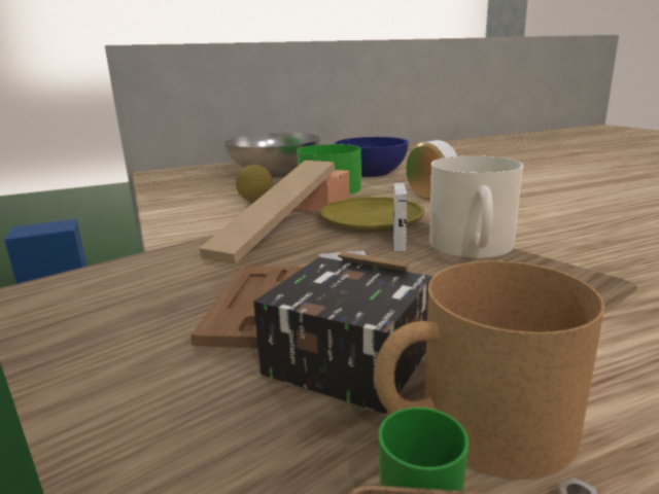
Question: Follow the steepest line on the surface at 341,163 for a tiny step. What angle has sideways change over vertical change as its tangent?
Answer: About 0 deg

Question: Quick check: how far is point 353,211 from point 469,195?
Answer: About 21.5 cm

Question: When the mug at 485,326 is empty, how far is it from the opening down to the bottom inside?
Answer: About 7.7 cm

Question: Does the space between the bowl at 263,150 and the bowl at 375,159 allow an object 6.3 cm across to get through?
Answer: No

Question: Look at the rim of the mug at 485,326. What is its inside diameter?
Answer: About 8.3 cm

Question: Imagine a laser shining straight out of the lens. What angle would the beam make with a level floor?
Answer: About 20 deg

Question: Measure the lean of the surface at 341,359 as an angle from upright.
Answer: About 0 deg

